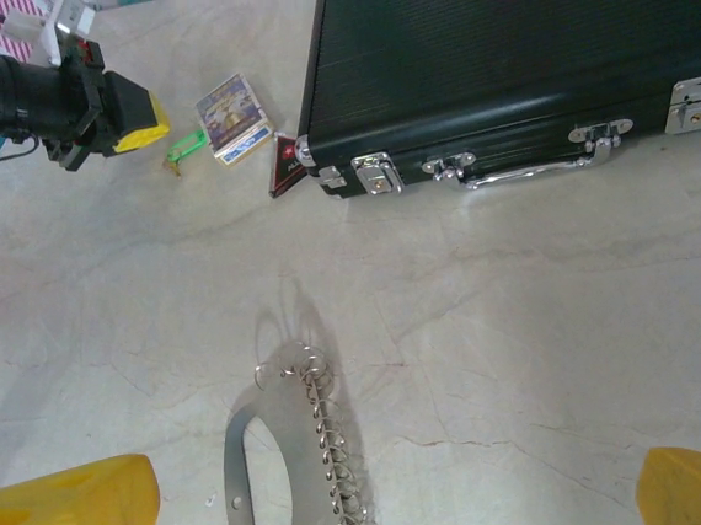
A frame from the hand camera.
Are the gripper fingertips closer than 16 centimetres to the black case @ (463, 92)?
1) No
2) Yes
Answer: 1
